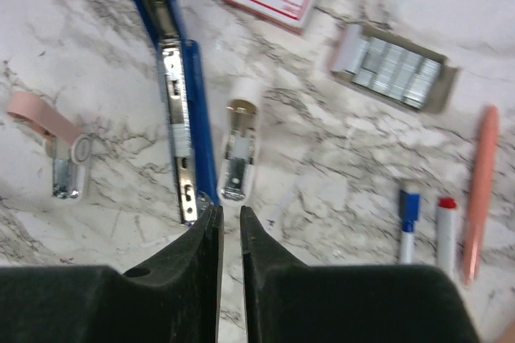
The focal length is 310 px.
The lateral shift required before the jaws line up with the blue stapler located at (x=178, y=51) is 40 millimetres left.
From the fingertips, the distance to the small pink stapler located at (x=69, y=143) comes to 165 millimetres.
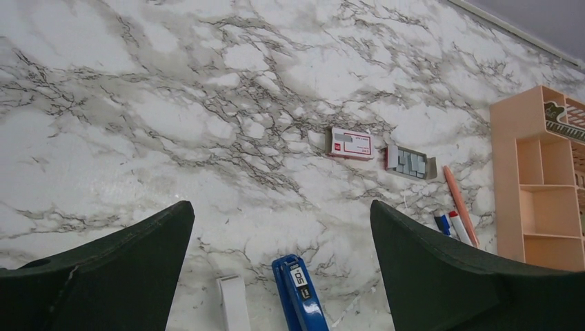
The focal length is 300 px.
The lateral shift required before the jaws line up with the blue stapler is 12 millimetres right.
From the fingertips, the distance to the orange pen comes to 422 millimetres.
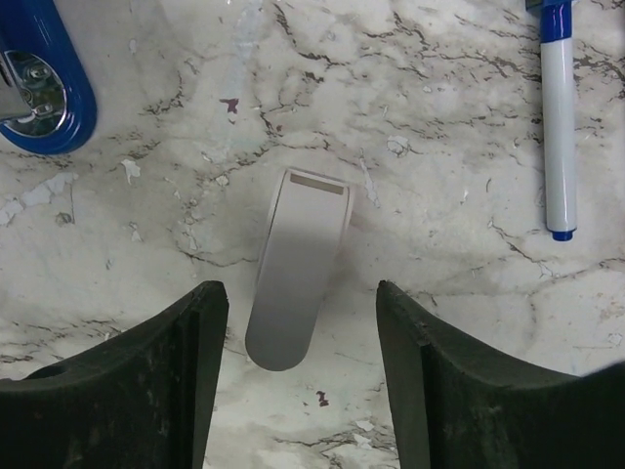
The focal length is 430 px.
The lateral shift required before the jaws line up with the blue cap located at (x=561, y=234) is 98 millimetres right.
